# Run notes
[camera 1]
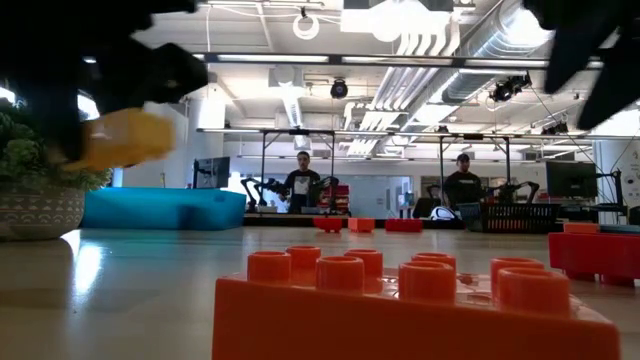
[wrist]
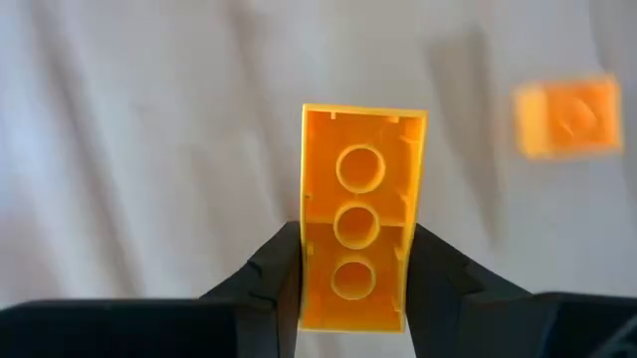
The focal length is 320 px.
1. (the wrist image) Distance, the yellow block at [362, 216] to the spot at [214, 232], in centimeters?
Just about 11.4 centimetres.
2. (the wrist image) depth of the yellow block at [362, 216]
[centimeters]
Maybe 9.0 centimetres.
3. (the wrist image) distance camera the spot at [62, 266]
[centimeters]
The camera is 18.4 centimetres from the spot at [62, 266].
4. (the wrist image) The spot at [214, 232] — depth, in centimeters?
It's about 17.8 centimetres away.
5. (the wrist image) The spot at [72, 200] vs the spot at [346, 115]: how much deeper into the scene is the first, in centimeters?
Roughly 9.5 centimetres farther from the camera.
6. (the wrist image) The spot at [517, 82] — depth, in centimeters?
Estimated at 16.3 centimetres.
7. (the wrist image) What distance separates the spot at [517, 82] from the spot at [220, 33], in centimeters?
It's about 15.6 centimetres.
